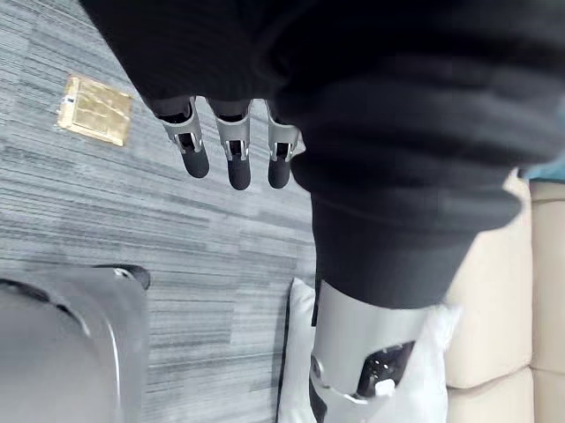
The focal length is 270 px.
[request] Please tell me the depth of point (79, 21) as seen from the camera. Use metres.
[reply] 0.49
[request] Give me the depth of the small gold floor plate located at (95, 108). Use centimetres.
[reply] 51
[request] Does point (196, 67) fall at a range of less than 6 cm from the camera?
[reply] no
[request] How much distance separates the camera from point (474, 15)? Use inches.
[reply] 2
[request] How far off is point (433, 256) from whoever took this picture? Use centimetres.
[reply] 7
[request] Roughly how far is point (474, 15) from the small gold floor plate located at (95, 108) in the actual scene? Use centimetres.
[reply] 63
